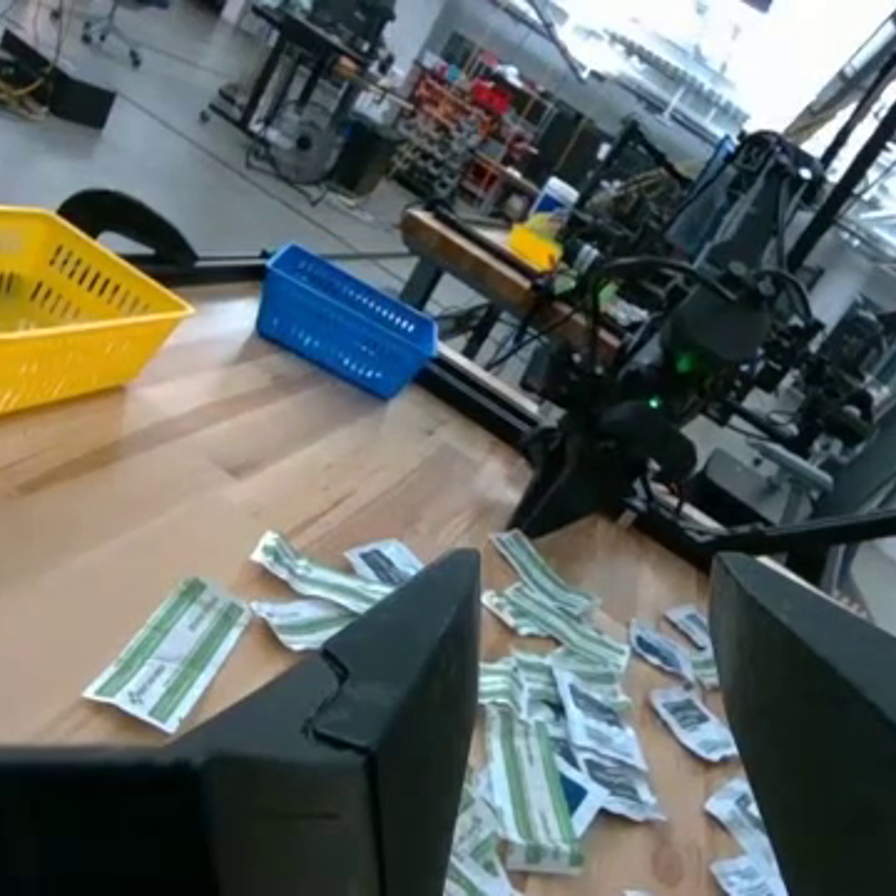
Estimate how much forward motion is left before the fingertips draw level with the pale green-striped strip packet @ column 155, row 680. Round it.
6 in in the pointing direction.

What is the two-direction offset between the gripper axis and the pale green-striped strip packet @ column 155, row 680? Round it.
It's 6 in left and 5 in down in the gripper's frame.

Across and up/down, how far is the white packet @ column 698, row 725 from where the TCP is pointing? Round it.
About 4 in right and 11 in down.

